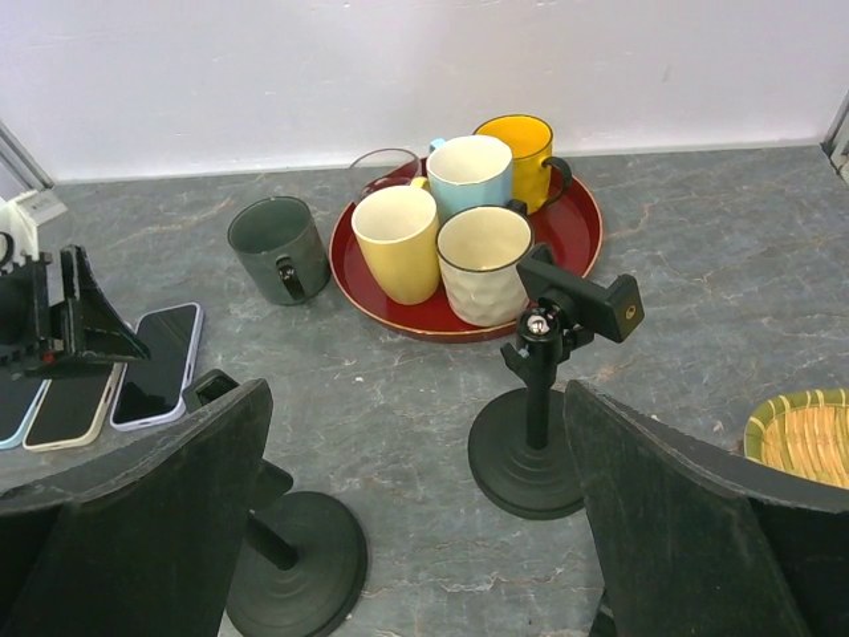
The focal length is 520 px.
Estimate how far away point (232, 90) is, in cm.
70.8
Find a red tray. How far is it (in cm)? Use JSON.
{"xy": [567, 224], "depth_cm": 58.6}
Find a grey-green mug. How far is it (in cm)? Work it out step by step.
Position in the image: (289, 252)
Edge pixels: (246, 268), (317, 233)
Size in the image = sqrt((317 - 246)^2 + (268 - 233)^2) = 79 px
Real size: about 8.1 cm
Depth = focal length * real size / size in the image = 520 * 8.1 / 79 = 53.3 cm
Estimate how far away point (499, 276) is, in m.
0.45
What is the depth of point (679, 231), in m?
0.56
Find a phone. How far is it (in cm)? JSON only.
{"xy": [149, 398], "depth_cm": 51.6}
